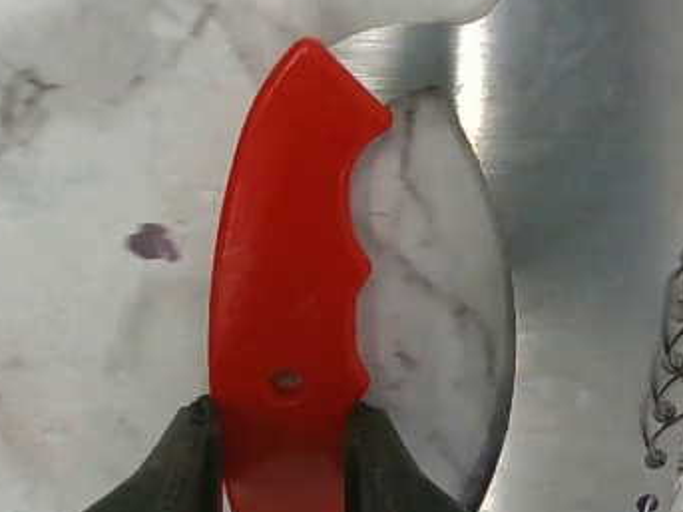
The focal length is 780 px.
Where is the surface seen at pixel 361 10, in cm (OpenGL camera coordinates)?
(0.3, 4.0, -13.2)

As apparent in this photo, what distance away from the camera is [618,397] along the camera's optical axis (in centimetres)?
14.7

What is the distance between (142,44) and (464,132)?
0.057m

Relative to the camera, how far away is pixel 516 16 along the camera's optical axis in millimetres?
129

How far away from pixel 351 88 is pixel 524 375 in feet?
0.207

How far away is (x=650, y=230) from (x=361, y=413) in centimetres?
5.9

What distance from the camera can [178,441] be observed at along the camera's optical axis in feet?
0.384

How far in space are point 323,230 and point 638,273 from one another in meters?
0.057

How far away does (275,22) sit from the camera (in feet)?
0.437

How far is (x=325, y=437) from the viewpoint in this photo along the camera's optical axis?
0.143 meters

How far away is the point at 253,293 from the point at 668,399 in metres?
0.081

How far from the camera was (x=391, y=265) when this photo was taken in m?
0.144

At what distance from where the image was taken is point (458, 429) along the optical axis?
0.153 m

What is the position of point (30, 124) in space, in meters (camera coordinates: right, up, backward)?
(-0.056, 0.023, -0.141)

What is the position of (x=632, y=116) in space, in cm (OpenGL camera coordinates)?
(4.8, 2.3, -13.1)

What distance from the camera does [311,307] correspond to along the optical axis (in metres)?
0.137

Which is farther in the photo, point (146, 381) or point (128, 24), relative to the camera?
point (146, 381)

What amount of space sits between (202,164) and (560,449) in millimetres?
88

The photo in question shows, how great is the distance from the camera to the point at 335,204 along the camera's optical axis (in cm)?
13.2

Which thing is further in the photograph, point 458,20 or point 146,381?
point 146,381
